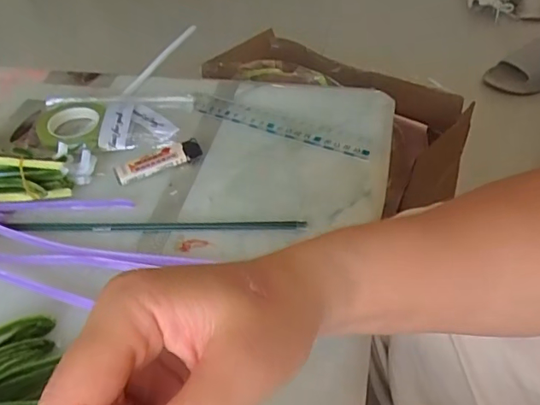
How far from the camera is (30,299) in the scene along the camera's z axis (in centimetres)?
36.9

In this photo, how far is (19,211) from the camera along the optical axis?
1.423 ft

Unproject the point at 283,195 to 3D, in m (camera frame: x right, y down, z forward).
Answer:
(0.011, -0.006, 0.424)

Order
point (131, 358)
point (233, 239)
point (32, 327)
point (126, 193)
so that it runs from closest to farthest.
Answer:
point (131, 358) → point (32, 327) → point (233, 239) → point (126, 193)

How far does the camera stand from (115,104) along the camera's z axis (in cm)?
51.4

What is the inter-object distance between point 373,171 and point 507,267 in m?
0.197

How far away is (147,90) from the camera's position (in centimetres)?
56.1

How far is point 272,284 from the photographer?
187 millimetres

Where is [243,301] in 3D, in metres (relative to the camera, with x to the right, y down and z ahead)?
(-0.009, 0.034, 0.176)

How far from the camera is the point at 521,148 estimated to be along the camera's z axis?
52.51 inches

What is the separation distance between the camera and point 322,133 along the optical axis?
47.5 centimetres

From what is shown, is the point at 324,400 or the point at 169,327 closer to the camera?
the point at 169,327

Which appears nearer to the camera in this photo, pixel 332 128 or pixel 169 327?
pixel 169 327

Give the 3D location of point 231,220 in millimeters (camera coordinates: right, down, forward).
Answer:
(-31, 15, 409)

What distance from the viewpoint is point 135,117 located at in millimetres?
502

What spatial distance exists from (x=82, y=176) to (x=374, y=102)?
0.952 feet

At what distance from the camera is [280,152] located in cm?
46.8

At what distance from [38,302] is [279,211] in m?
0.191

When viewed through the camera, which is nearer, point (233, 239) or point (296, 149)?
point (233, 239)

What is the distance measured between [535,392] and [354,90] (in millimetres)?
321

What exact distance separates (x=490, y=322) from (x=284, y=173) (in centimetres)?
22.4

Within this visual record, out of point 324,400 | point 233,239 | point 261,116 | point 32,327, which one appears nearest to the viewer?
point 324,400

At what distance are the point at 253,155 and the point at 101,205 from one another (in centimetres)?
14.1
